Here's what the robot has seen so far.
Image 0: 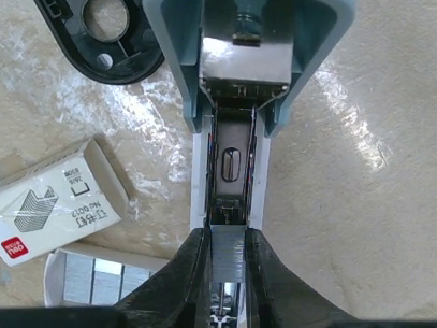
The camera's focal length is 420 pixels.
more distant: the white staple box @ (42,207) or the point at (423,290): point at (423,290)
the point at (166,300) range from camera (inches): 3.3
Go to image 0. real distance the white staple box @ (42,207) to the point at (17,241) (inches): 0.8
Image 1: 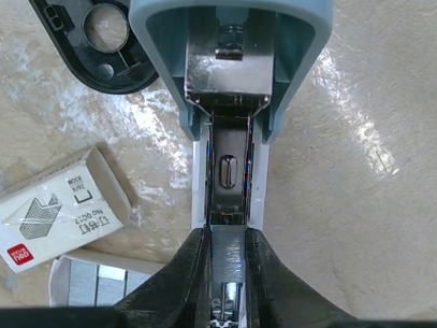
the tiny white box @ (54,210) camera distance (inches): 6.6
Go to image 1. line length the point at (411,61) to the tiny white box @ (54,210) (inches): 5.9
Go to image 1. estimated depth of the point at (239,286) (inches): 6.2
